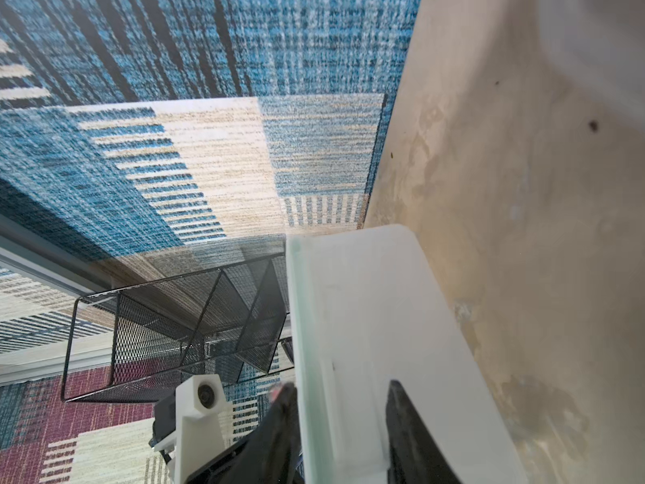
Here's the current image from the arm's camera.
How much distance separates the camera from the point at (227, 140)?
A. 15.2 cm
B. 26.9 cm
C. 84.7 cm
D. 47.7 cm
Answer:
B.
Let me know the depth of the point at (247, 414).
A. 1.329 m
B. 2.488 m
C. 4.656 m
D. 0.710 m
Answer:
D.
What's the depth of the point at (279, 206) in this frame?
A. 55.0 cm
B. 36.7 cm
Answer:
B.
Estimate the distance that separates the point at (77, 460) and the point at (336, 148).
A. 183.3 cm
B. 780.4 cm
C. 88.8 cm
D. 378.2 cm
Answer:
C.
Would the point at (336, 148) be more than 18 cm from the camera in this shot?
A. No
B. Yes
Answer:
B.
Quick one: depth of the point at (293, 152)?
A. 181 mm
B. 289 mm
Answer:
B.
